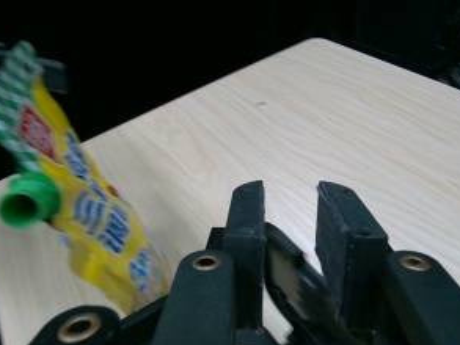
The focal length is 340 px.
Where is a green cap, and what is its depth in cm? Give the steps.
Location: (30, 204)
Edges: (16, 177), (37, 220)
Size in the image = √((37 - 16)² + (220 - 177)²) = 48 px
Physical size ≈ 1.9 cm
Depth = focal length × physical size / size in the image = 340 × 1.9 / 48 = 13.5 cm
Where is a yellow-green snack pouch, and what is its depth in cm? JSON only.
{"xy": [60, 193], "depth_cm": 15.4}
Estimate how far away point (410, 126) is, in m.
0.43
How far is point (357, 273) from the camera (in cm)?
7.6
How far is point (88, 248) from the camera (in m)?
0.18
